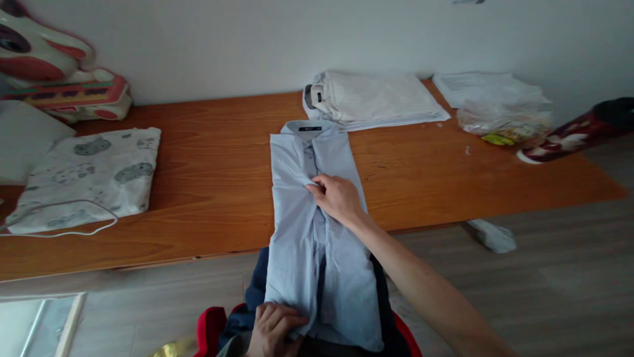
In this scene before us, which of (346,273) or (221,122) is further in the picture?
(221,122)

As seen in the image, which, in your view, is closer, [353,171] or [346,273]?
[346,273]

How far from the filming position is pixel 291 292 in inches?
14.45

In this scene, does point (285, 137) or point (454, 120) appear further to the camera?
point (454, 120)

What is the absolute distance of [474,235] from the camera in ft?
3.104

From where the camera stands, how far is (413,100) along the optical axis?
1.953 ft

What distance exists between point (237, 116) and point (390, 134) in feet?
1.420

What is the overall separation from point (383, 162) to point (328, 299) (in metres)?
0.412

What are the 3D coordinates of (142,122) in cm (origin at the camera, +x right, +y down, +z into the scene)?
(-50.5, -21.4, 53.5)

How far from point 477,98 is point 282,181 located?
1.896ft

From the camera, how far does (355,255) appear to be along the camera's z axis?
38.6 cm

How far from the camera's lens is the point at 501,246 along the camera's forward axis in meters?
0.929

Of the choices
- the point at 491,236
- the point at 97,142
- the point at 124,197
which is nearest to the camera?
the point at 124,197

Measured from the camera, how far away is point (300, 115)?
58.5cm

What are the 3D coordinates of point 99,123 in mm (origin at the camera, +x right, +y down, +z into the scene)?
(-634, -213, 526)

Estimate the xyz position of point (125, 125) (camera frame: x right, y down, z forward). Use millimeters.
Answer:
(-551, -204, 528)

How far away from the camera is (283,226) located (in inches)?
14.72

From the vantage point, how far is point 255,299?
41.6 centimetres

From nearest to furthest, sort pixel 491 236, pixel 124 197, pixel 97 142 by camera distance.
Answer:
pixel 124 197
pixel 97 142
pixel 491 236

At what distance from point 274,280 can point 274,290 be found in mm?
32

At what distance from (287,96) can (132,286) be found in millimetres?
1165

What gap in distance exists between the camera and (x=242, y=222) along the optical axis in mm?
397

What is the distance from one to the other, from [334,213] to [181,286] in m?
0.905
